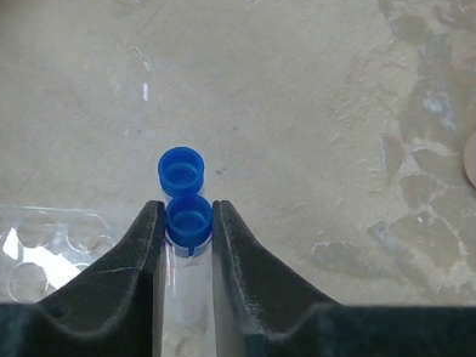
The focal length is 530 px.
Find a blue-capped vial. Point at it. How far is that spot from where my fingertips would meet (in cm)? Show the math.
Where the fingertips would meet: pixel (188, 212), depth ≈ 15.0 cm
Blue-capped vial: pixel (182, 166), depth ≈ 14.6 cm
Ahead = object depth − fingertip depth = 14.6 − 15.0 = -0.4 cm
Right of the fingertips ≈ -0.2 cm
Down from the fingertips ≈ -1.3 cm
Total distance = √(ahead² + right² + down²) = √((-0.4)² + (-0.2)² + (-1.3)²) = 1.4 cm
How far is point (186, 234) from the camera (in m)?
0.14
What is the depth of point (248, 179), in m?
0.23
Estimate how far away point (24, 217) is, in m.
0.23
